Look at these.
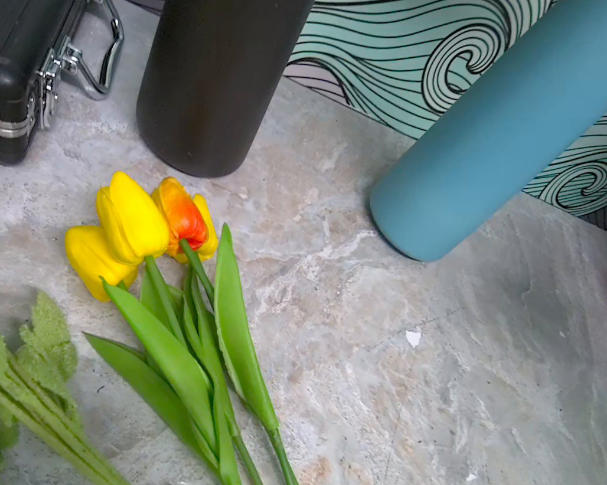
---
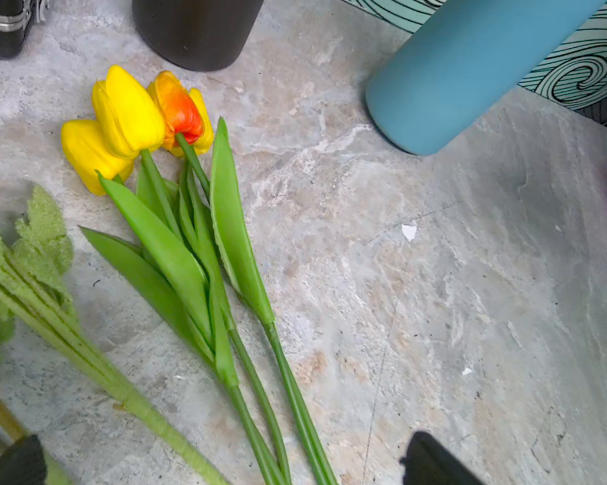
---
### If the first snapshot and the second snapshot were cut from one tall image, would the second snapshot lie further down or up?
down

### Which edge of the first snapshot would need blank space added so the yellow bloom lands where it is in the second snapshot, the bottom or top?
bottom

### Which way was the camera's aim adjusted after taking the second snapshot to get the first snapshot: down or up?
up

